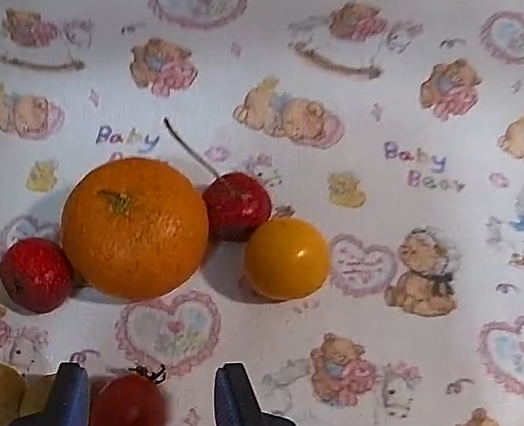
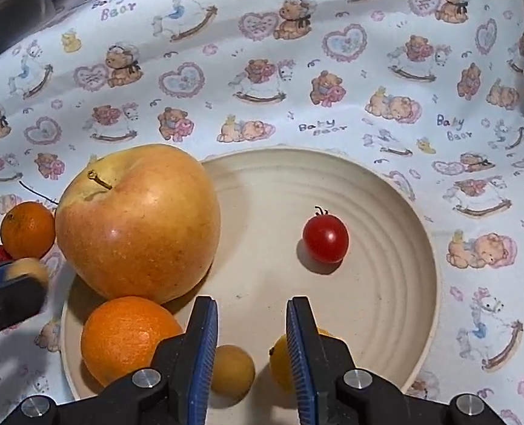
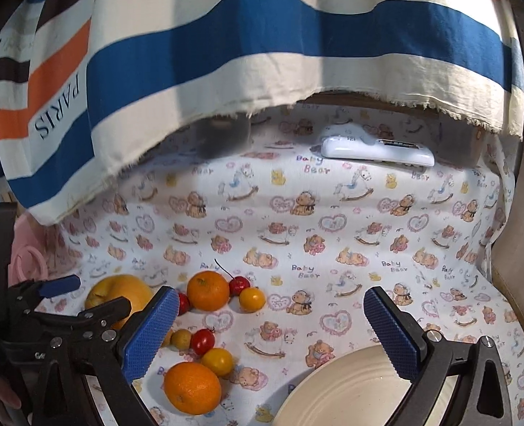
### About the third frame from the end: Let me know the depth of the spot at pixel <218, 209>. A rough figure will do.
Approximately 173 mm.

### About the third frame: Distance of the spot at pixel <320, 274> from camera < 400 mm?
Yes.

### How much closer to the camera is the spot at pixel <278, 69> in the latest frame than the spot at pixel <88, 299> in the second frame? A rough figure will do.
44 mm.

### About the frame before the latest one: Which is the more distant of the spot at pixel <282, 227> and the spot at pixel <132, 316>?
The spot at pixel <282, 227>.

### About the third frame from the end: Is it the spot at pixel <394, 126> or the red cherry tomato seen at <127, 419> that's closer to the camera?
The red cherry tomato seen at <127, 419>.

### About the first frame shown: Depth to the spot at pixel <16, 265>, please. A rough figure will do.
Approximately 150 mm.

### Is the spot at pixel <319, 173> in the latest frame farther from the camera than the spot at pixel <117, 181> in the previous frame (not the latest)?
Yes.

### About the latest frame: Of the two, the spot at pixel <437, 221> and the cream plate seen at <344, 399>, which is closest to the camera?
The cream plate seen at <344, 399>.

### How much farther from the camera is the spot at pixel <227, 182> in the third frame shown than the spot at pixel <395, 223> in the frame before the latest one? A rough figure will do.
64 mm.

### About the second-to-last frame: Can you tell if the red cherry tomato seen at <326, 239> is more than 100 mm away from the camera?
Yes.

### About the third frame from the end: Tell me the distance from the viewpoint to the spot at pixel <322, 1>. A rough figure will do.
Approximately 170 mm.

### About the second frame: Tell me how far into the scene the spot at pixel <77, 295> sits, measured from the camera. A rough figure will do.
Approximately 191 mm.

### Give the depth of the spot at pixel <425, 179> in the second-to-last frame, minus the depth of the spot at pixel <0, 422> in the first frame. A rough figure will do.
126 mm.

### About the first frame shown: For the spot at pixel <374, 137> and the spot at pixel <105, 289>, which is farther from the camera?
The spot at pixel <374, 137>.

